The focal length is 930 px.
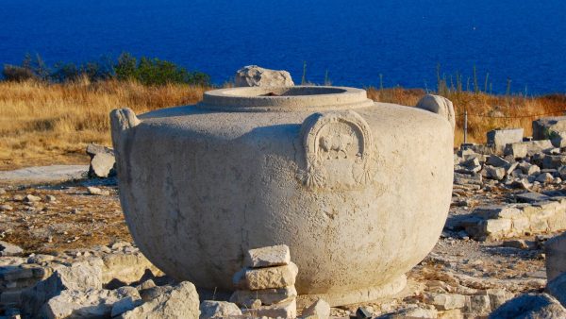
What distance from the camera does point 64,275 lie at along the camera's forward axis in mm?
5586

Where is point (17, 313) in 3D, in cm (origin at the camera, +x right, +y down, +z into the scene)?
(-169, 98, 591)

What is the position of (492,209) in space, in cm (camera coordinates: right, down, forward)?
(210, 50, 928)

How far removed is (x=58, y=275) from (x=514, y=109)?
47.2ft

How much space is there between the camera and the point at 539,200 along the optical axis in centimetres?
1029

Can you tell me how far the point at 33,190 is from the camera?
11078 mm

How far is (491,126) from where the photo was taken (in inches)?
640

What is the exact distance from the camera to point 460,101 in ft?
56.7

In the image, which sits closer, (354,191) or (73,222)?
(354,191)

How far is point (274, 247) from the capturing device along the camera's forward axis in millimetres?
5582

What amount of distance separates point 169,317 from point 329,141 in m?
1.65

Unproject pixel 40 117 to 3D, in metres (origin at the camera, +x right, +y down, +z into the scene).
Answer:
(-4.61, -0.80, 17.62)

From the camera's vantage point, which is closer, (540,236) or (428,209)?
(428,209)

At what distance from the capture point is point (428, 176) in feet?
20.3

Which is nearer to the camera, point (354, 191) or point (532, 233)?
point (354, 191)

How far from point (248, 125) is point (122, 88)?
616 inches

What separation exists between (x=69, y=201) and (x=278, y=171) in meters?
5.19

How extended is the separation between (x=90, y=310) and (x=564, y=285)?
2.52m

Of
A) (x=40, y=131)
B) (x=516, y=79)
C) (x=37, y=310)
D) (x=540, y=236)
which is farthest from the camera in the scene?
(x=516, y=79)

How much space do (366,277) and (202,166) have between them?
136 centimetres

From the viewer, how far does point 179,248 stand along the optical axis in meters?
6.18

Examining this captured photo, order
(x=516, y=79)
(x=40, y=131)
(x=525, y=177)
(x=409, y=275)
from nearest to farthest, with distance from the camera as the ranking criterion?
1. (x=409, y=275)
2. (x=525, y=177)
3. (x=40, y=131)
4. (x=516, y=79)

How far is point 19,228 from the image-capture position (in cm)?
910
